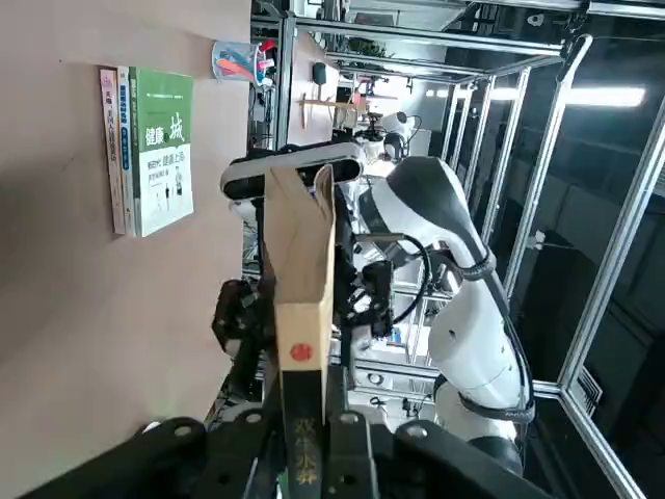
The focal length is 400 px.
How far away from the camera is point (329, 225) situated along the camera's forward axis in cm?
11.0

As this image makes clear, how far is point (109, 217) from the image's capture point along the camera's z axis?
0.583 meters

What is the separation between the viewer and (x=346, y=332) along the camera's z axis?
316mm

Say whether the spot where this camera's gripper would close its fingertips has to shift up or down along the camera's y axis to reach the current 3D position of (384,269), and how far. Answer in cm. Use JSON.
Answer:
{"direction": "up", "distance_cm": 3.9}

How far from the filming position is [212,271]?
1.055 metres

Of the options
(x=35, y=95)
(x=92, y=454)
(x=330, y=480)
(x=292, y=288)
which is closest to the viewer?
(x=330, y=480)

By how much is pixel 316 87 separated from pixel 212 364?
6.278ft

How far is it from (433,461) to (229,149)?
3.502 ft

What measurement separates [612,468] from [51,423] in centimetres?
127.8

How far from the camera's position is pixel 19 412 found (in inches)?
18.14

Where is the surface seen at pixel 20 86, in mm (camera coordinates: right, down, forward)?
(-320, -171, 407)

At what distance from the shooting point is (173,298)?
32.92 inches

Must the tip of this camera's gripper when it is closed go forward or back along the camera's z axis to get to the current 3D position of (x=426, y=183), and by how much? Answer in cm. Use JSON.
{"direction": "forward", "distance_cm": 31.9}

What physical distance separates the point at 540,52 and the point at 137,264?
1710 millimetres

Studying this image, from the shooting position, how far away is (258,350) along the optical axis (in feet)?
0.833

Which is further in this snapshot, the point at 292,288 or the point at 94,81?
the point at 94,81

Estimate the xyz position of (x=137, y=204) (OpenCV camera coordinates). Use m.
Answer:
(-0.288, -0.075, 0.587)

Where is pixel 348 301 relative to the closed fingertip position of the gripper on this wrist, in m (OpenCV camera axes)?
(0.020, -0.014, 0.165)

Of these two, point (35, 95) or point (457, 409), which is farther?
point (457, 409)

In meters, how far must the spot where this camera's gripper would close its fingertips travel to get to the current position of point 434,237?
0.356

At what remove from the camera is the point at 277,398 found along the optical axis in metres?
0.122

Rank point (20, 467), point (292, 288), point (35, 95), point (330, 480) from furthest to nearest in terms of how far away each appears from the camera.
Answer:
point (20, 467) → point (35, 95) → point (292, 288) → point (330, 480)

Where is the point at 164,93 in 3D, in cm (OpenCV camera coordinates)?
(-25.4, -24.3, 59.9)

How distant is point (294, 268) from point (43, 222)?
0.486 meters

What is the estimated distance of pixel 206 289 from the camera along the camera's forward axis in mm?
1028

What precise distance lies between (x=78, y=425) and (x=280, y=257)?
63.7 cm

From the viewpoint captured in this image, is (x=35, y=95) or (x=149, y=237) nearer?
(x=35, y=95)
